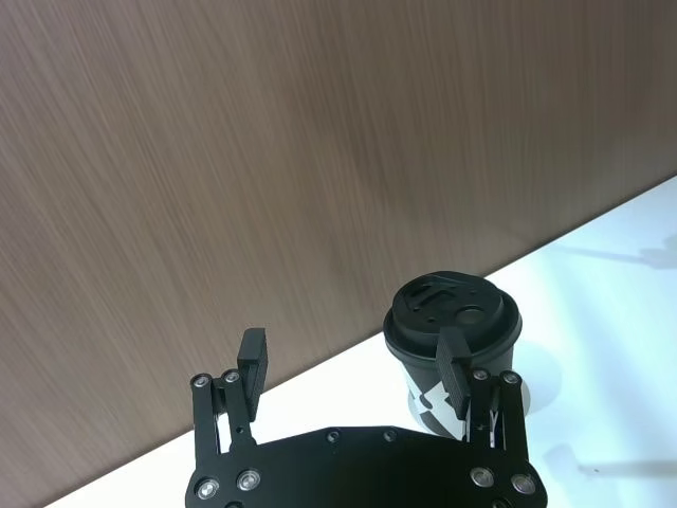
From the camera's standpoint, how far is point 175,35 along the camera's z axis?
295 millimetres

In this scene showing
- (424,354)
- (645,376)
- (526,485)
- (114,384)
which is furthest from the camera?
(114,384)

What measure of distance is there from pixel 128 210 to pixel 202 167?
0.065m

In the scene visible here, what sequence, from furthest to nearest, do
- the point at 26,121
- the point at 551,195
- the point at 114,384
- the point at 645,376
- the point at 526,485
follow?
the point at 551,195 > the point at 114,384 > the point at 645,376 > the point at 26,121 > the point at 526,485

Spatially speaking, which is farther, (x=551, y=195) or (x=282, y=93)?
(x=551, y=195)

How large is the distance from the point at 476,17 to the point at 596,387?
34.0 cm

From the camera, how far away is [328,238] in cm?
39.4

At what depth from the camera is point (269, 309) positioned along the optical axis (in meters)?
0.391

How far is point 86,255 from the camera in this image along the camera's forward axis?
0.314m

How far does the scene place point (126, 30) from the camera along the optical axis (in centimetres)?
28.2

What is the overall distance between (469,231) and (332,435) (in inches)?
14.68

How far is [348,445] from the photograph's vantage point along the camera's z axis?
13.0 cm

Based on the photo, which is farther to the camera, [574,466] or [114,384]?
[114,384]

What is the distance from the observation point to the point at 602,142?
0.513m

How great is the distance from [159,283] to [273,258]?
0.098 meters

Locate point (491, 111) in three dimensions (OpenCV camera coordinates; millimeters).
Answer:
(159, -150, 429)

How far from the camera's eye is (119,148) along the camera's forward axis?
0.302 m

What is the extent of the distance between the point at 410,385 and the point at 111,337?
24.3cm

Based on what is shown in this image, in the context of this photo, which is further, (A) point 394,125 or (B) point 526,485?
(A) point 394,125

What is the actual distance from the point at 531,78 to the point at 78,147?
429mm

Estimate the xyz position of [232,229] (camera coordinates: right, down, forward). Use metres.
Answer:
(-0.089, -0.023, 0.354)

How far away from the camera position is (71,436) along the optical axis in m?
0.349

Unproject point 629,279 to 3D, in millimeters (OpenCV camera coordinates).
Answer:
(296, 24, 417)
